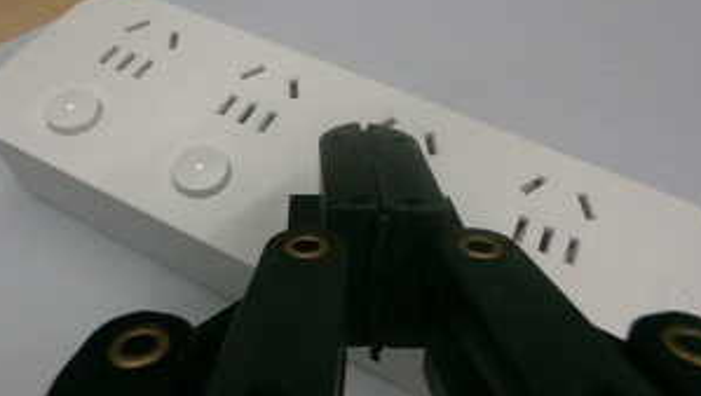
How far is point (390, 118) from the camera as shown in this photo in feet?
0.47

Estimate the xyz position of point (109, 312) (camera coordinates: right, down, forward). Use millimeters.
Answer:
(-68, 33, 141)

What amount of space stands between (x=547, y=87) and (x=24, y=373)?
196 mm

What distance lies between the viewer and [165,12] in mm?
160

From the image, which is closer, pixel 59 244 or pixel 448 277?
pixel 448 277

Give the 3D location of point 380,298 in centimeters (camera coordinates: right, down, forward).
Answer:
(0.5, 1.7, 8.6)

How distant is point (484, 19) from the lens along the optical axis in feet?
0.71

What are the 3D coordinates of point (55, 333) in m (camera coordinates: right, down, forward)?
(-0.082, 0.038, 0.137)

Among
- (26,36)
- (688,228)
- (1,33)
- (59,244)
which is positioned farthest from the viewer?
(1,33)

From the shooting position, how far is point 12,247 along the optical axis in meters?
0.15

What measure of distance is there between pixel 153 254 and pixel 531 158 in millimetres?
109

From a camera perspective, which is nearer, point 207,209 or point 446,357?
point 446,357

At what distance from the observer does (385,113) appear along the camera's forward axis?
144 mm

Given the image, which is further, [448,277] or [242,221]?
[242,221]

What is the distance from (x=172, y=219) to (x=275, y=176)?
28mm

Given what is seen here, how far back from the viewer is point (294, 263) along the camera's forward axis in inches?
2.86

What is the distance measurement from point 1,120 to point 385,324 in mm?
120

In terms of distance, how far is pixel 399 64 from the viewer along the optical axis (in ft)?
0.65

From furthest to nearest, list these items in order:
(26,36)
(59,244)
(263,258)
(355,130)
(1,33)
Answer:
(1,33) → (26,36) → (59,244) → (355,130) → (263,258)

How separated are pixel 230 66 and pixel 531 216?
0.09 metres

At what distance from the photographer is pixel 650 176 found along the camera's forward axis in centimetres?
17.7

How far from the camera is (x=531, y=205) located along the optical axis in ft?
0.43

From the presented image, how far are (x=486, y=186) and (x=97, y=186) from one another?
0.10 meters
